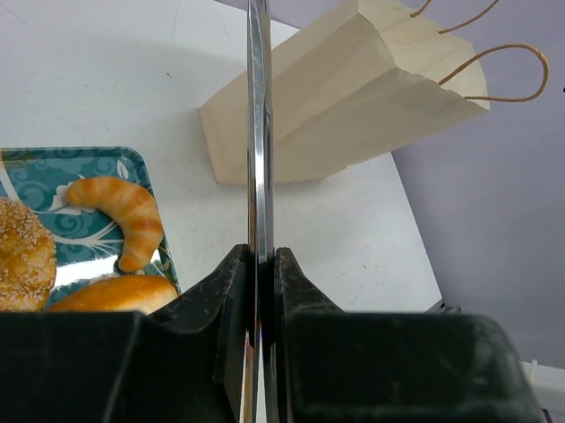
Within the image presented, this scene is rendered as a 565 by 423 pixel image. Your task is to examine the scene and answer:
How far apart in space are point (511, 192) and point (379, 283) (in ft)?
1.247

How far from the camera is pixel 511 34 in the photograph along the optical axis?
75.9cm

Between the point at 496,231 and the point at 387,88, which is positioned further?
the point at 496,231

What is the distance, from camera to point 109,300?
0.325 meters

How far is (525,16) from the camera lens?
0.742m

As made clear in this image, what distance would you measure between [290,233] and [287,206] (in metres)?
0.049

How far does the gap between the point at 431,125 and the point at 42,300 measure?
0.493m

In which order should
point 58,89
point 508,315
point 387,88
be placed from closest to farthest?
point 387,88
point 58,89
point 508,315

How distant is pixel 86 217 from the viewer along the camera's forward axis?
0.385 m

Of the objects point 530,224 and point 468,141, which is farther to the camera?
point 468,141

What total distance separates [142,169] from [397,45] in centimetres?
32.0

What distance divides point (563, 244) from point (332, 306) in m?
0.885

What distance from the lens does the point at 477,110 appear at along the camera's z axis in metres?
0.475

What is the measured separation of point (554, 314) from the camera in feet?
2.540

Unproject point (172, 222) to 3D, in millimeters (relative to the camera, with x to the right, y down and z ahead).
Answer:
(-144, 14, 457)

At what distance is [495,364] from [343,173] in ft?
2.398

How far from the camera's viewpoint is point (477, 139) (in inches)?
32.57

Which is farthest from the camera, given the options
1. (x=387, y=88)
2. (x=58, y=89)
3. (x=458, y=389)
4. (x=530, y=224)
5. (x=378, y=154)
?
(x=530, y=224)

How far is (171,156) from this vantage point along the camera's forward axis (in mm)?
484

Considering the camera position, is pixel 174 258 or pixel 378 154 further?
pixel 378 154

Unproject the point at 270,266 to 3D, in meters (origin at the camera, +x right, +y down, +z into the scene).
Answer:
(-0.004, 0.019, 0.123)

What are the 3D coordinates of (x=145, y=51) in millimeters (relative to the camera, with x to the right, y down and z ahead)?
(-199, -233, 505)

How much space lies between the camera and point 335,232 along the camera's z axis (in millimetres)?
673
